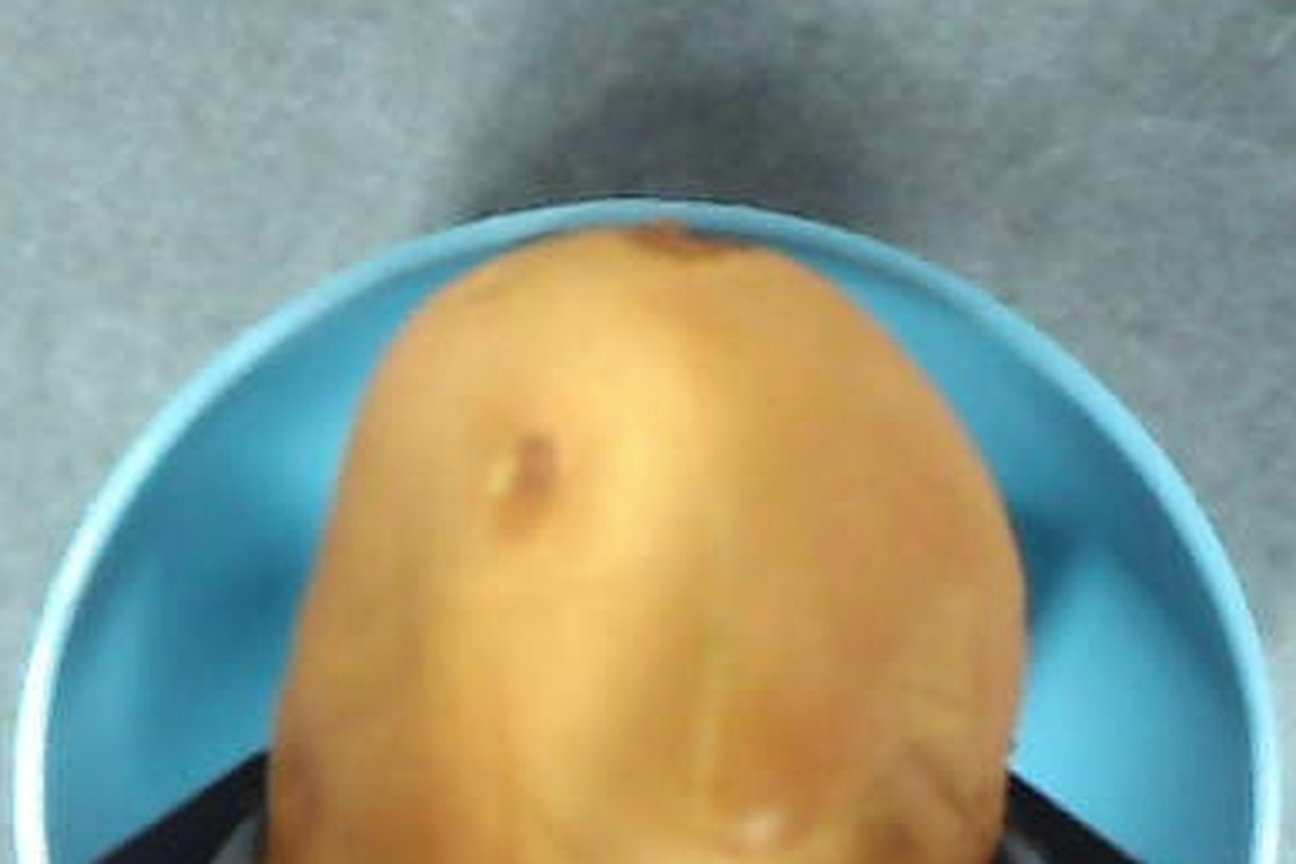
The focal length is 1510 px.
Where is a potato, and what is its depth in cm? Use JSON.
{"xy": [654, 678], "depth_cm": 9.1}
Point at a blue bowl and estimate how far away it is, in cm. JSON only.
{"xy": [162, 637], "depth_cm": 15.5}
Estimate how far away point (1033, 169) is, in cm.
18.5
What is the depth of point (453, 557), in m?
0.097
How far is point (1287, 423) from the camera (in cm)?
19.2
